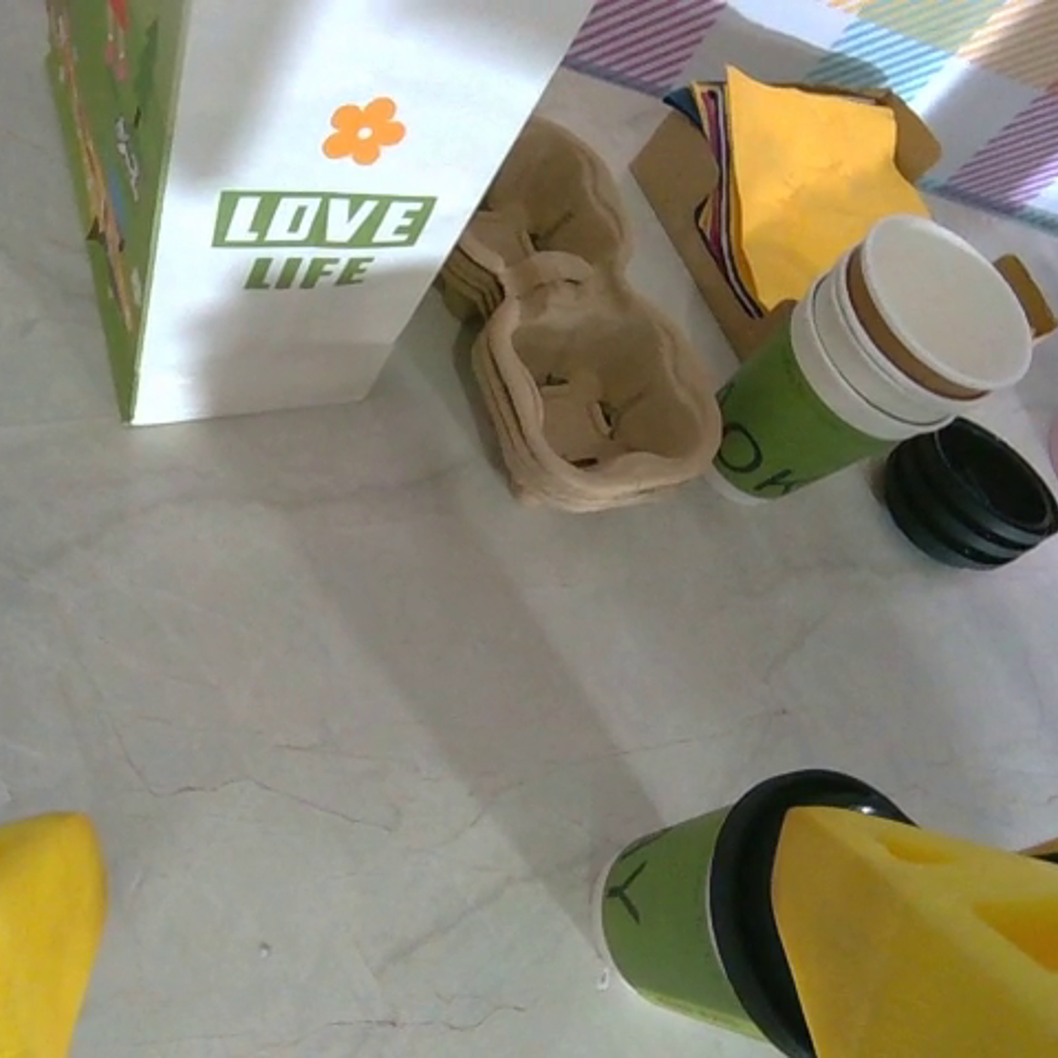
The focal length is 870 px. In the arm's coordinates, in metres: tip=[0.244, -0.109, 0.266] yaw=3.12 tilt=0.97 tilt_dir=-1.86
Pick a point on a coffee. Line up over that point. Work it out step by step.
Coffee: pixel (686, 926)
Going straight down, the gripper lands at: (175, 936)
Offset right in the picture ≈ 0.152 m
Offset up in the picture ≈ 0.000 m
Picture right, in the arm's axes = (cos(yaw), sin(yaw)) = (cos(3.12), sin(3.12)) = (-1.000, 0.022)
Picture up, in the arm's axes = (-sin(yaw), cos(yaw)) = (-0.022, -1.000)
Move = offset right × picture right + offset up × picture up = 0.152 × (-1.000, 0.022) + 0.000 × (-0.022, -1.000) = (-0.152, 0.003) m
Target = tip + move = (0.244, -0.109) + (-0.152, 0.003) = (0.092, -0.106) m
Distance to move = √((-0.152)² + 0.003²) = 0.152 m
Lined up to begin with (within 0.02 m)? 0.152 ≥ 0.02, so no
